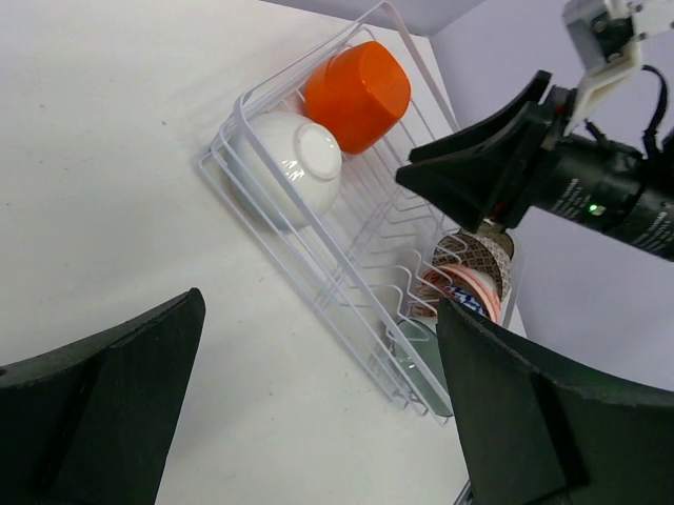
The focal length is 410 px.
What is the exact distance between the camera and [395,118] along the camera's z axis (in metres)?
0.47

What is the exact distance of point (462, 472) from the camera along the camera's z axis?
58.9cm

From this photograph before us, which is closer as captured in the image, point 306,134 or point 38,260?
point 38,260

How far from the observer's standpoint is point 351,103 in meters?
0.46

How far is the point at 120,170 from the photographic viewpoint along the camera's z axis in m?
0.34

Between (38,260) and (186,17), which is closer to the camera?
(38,260)

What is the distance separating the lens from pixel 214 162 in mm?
403

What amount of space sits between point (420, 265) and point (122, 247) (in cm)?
41.3

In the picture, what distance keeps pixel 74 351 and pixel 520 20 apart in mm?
859

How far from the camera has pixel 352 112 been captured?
46.3cm

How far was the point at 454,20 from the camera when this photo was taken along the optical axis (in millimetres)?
786

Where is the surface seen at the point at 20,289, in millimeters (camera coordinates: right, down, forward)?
(-213, 24, 275)

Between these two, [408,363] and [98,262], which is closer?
[98,262]

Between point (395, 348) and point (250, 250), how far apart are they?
0.22 metres

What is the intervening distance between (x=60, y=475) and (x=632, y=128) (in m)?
0.84

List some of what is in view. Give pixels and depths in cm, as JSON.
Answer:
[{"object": "green light", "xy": [595, 207], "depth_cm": 27.9}]

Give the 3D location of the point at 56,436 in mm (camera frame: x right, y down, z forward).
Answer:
(-50, 32, 72)

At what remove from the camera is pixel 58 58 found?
32.1 centimetres
